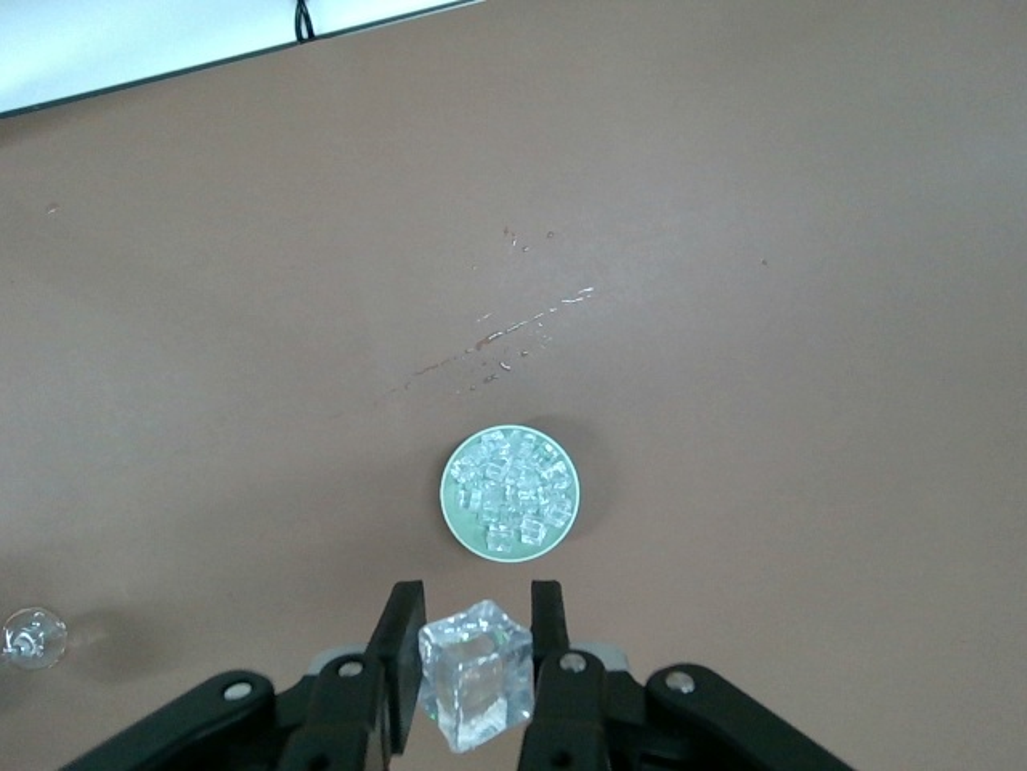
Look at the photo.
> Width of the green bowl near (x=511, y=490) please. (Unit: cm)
13.7 centimetres wide.
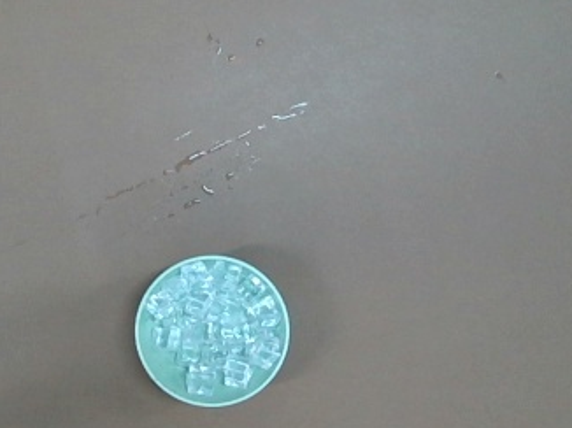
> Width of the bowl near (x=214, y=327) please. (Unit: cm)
13.5 centimetres wide.
